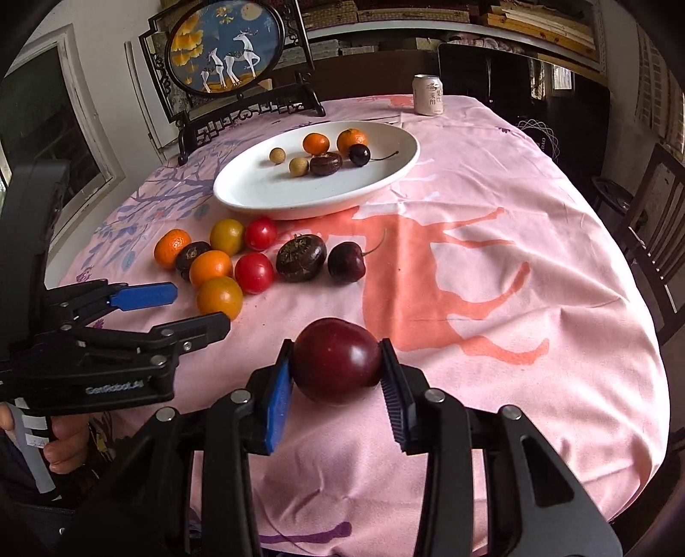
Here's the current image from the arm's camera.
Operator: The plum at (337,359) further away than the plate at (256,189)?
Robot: nope
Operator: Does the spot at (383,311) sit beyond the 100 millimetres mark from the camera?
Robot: yep
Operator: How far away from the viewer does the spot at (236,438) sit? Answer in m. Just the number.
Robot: 0.057
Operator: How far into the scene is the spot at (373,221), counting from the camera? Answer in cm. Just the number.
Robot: 23.5
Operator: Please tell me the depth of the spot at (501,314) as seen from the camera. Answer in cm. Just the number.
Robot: 14.9
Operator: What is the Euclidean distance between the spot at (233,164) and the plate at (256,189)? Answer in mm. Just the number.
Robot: 66
